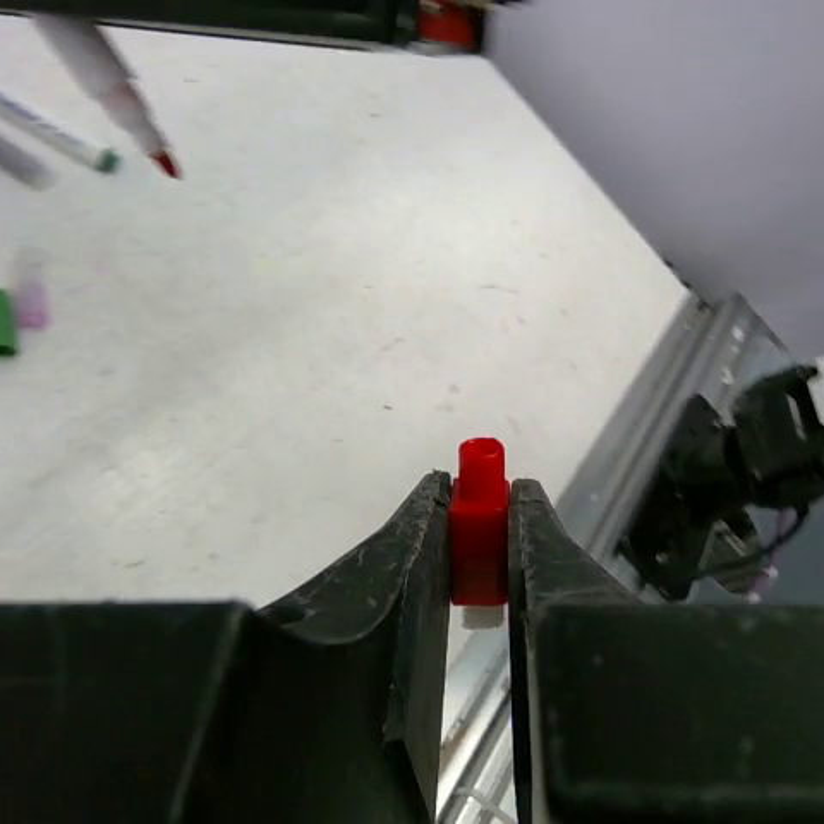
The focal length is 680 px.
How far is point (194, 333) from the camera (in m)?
0.364
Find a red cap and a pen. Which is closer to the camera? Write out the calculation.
Red cap: pixel (481, 488), depth ≈ 14.0 cm
Pen: pixel (100, 158), depth ≈ 36.4 cm
Compare the depths: 14.0 < 36.4
Closer to the camera: red cap
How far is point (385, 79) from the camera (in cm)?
55.0
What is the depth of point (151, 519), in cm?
31.4
